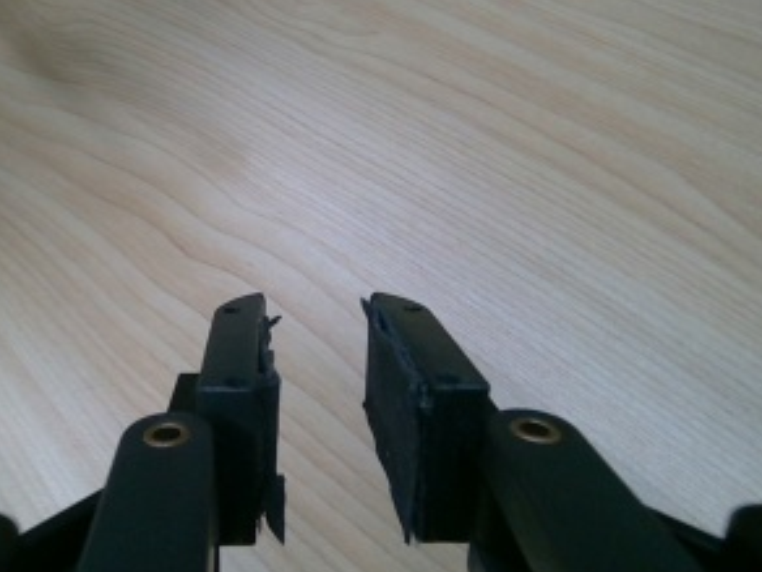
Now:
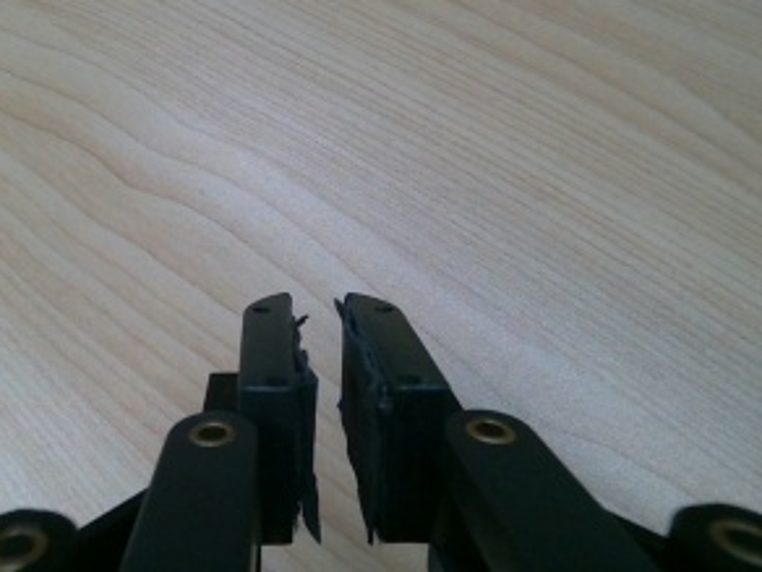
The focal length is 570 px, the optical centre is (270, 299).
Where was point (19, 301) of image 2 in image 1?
[95, 354]
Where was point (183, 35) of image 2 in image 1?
[239, 125]
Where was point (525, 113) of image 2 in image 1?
[536, 200]
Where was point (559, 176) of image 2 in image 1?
[565, 258]
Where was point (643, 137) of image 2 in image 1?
[643, 224]
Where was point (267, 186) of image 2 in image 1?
[306, 261]
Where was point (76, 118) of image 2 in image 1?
[147, 197]
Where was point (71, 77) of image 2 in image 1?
[143, 160]
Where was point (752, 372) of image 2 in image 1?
[735, 443]
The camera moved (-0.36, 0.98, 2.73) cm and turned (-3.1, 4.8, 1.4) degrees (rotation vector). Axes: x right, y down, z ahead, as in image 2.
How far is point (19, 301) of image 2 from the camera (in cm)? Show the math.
In image 1: (95, 354)
Lens distortion: small
Without the rotation = (95, 354) rotated by (3.1, -4.8, -1.4) degrees = (43, 329)
Disparity in y = 329 − 301 = 28 px
Pixels from centre = 329 − 299 = 30 px
Depth = (focal length × move down − pixels from centre × move ahead) / disparity = (570 × 0.98 − 30 × 2.73) / 28 = (558.6 − 81.9) / 28 = 476.7 / 28 = 17.0 cm
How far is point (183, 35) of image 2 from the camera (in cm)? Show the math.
In image 1: (239, 125)
Lens distortion: small
Without the rotation = (239, 125) rotated by (3.1, -4.8, -1.4) degrees = (185, 90)
Disparity in y = 90 − 35 = 55 px
Pixels from centre = 90 − 299 = -209 px
Depth = (focal length × move down − pixels from centre × move ahead) / disparity = (570 × 0.98 − (-209) × 2.73) / 55 = (558.6 − (-570.57)) / 55 = 1129.17 / 55 = 20.5 cm
